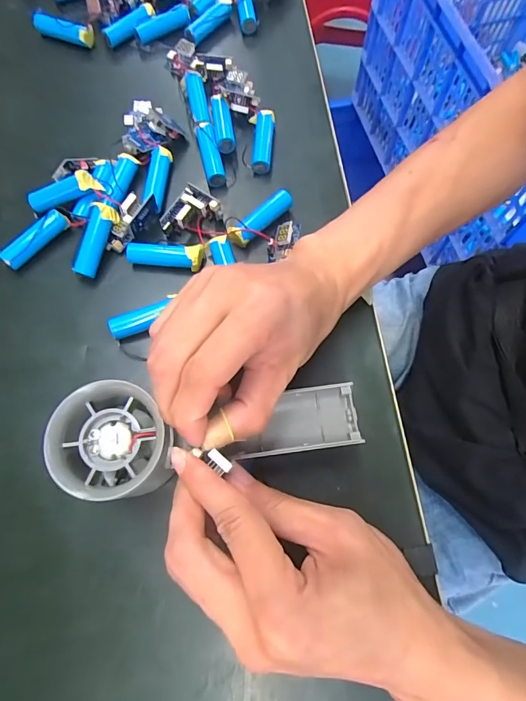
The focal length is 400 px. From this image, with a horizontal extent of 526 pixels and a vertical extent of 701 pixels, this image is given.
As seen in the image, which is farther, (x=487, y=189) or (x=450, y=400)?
(x=450, y=400)

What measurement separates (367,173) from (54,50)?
31.36 inches

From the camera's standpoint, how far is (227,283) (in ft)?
0.603

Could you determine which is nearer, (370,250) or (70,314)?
(370,250)

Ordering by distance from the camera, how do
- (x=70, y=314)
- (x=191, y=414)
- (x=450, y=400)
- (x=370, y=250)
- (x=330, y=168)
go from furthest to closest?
(x=450, y=400) > (x=330, y=168) > (x=70, y=314) > (x=370, y=250) > (x=191, y=414)

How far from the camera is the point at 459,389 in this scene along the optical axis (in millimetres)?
364

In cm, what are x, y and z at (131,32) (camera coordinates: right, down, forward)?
(-11.1, -27.0, 34.4)

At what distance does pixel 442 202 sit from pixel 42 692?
36.3 cm

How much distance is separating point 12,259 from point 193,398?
0.192 meters

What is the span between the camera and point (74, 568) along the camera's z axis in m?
0.225

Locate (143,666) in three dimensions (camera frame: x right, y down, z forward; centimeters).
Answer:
(-6.3, 16.7, 21.3)

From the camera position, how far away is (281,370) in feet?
0.678

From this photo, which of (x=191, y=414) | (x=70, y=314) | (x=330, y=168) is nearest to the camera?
(x=191, y=414)

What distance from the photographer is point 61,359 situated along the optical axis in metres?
0.267

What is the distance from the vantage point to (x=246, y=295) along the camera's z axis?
0.580 ft

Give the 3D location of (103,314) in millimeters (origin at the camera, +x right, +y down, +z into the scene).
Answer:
(-111, -25, 283)

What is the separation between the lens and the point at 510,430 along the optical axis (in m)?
0.332

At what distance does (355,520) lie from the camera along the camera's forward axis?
184 mm

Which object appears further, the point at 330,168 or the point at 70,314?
the point at 330,168

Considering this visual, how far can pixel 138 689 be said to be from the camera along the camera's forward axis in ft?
0.691

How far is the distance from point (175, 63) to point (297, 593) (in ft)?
1.291

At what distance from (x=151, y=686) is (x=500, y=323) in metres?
0.359

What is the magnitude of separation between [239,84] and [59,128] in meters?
0.155
